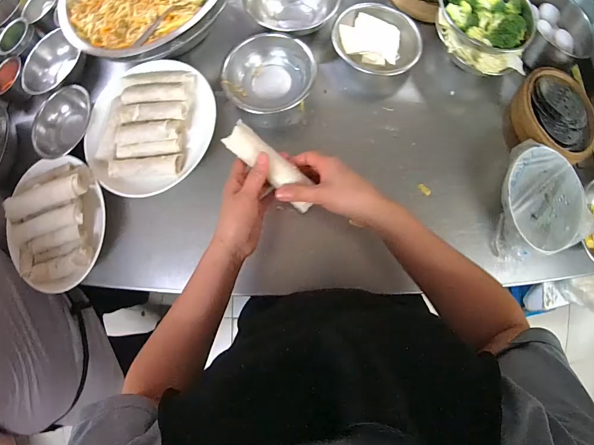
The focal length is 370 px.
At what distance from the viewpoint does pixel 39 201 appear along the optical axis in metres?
0.498

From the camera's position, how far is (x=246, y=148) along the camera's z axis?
0.462m

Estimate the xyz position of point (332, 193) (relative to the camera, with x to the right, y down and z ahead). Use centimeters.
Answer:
(4.2, -3.4, 43.7)

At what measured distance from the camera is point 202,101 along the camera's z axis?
574mm

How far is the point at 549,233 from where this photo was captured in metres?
0.488

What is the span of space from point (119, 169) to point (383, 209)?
1.397 ft

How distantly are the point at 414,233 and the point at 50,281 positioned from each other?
0.591 m

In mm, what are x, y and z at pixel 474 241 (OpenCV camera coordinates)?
(292, 35, 548)

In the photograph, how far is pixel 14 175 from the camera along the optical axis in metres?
0.628

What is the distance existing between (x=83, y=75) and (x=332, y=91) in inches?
19.79

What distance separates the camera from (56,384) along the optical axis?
0.506 m

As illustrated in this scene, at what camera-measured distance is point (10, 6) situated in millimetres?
657

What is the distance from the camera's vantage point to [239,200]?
440mm

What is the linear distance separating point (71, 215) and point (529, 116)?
2.578ft

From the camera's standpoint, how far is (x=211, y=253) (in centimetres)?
42.8

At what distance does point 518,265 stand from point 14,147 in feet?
3.454

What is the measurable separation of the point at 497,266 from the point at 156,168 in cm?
59.1

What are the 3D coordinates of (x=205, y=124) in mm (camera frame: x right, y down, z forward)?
(-147, -159, 565)
